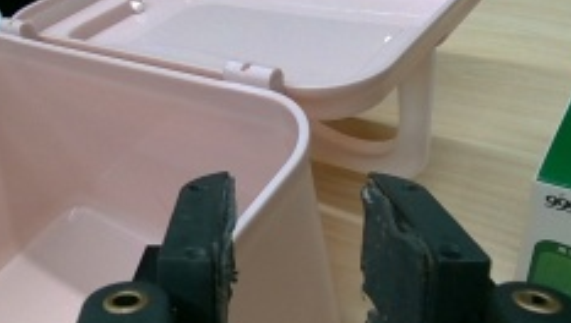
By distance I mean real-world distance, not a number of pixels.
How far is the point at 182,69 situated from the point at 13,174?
157 millimetres

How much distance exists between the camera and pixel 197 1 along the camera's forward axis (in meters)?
0.340

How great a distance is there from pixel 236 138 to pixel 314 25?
0.379 feet

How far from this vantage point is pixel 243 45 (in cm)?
27.7

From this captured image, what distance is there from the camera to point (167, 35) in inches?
11.90

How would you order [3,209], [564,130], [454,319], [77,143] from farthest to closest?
[3,209]
[77,143]
[564,130]
[454,319]

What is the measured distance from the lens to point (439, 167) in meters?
0.307

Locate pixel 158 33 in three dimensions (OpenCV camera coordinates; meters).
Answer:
(-0.074, -0.074, 0.307)

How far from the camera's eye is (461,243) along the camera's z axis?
0.078 m

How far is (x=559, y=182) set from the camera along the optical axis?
188 millimetres

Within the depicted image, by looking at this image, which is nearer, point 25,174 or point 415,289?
point 415,289

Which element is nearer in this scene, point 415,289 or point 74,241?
point 415,289

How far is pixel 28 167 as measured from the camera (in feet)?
0.976

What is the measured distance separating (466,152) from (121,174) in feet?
0.632

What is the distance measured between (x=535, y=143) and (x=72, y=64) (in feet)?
0.811

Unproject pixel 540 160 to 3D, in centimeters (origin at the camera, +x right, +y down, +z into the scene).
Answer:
(13.8, 0.0, 29.8)

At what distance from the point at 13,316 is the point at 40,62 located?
14.0cm

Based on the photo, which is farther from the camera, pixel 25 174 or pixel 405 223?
pixel 25 174

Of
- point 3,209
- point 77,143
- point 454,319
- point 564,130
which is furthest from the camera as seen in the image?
point 3,209

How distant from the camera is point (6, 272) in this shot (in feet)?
0.994

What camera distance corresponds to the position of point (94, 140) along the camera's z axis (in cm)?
26.2

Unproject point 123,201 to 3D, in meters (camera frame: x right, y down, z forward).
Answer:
(-0.090, 0.023, 0.291)

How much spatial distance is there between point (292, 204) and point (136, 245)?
17.4cm
